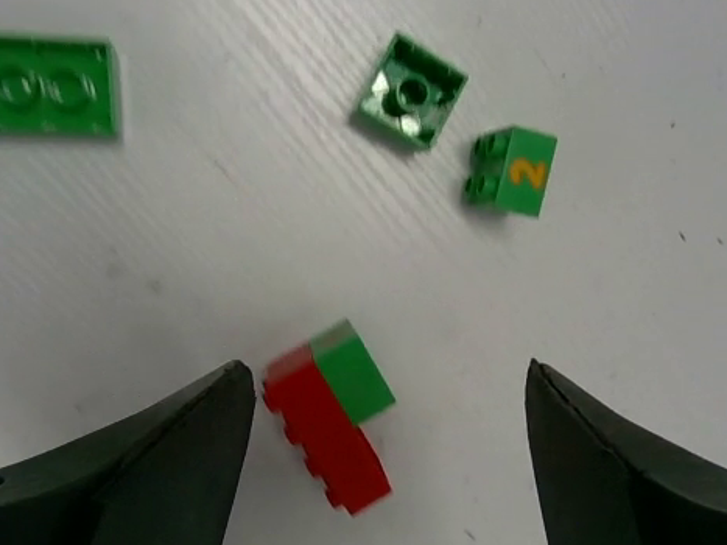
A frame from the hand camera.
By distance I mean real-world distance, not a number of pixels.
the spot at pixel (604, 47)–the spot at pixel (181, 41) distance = 17.5 cm
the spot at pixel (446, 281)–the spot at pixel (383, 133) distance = 6.7 cm
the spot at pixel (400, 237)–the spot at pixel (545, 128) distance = 7.9 cm
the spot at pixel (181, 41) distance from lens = 23.7 cm
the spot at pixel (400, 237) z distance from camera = 25.9 cm
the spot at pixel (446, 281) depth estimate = 26.4 cm
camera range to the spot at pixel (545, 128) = 26.2 cm
